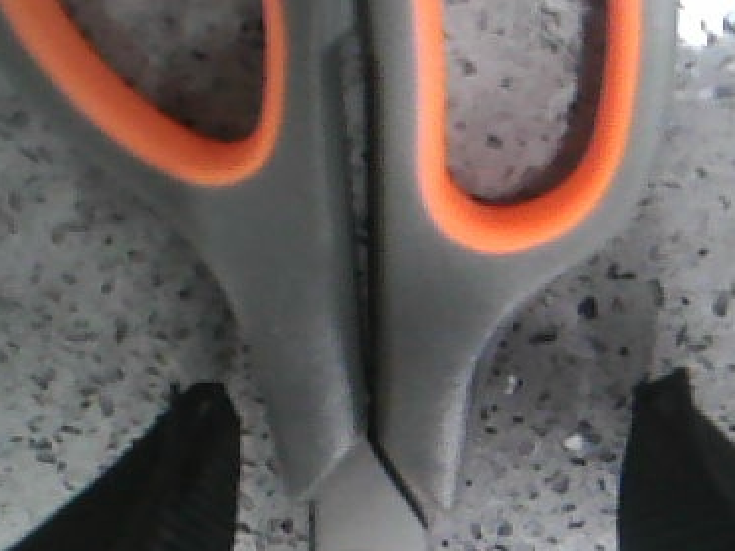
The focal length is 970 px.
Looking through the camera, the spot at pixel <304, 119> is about 11.0 cm away.
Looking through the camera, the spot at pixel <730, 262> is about 12.2 cm away.
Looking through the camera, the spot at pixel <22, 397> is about 13.9 cm away.
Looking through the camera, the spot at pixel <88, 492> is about 9.1 cm away.
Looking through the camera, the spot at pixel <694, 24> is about 11.0 cm away.
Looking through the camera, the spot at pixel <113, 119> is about 11.2 cm away.
